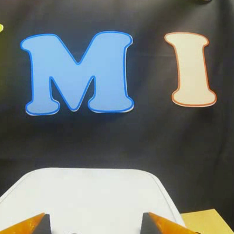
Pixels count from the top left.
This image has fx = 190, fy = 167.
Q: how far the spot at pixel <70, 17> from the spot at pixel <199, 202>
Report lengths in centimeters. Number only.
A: 86.9
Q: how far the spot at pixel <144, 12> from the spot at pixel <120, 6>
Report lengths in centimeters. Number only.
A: 8.5
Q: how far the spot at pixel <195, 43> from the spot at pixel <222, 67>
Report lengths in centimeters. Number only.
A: 13.2
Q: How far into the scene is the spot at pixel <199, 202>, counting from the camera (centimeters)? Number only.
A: 59.9
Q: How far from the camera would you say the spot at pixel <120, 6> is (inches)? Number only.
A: 21.1
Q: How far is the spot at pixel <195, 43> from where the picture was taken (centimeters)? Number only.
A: 57.0
